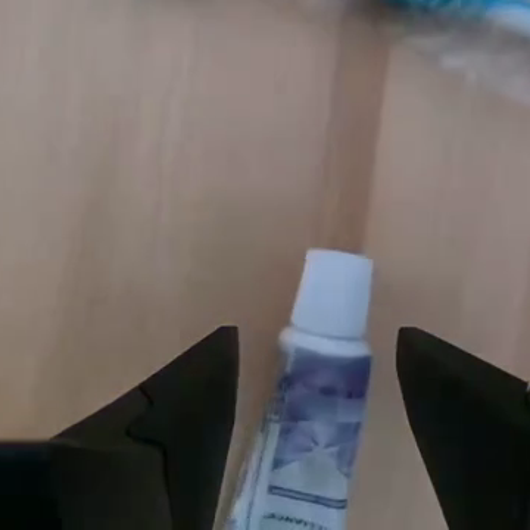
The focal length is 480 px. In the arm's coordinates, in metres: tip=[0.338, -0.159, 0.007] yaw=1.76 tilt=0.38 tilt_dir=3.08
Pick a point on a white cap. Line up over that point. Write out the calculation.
White cap: at (330, 306)
Where the gripper would land: (321, 352)
Error right in the image ≈ 0.001 m
Error up in the image ≈ 0.011 m
Image right, in the arm's axes = (cos(yaw), sin(yaw)) = (cos(1.76), sin(1.76)) = (-0.188, 0.982)
Image up, in the arm's axes = (-sin(yaw), cos(yaw)) = (-0.982, -0.188)
Move = error right × image right + error up × image up = 0.001 × (-0.188, 0.982) + 0.011 × (-0.982, -0.188) = (-0.011, -0.001) m
New position = tip + move = (0.338, -0.159) + (-0.011, -0.001) = (0.327, -0.160) m
Distance to move = √((-0.011)² + (-0.001)²) = 0.011 m
Lined up before the move (within 0.02 m)? 0.011 < 0.02, so yes
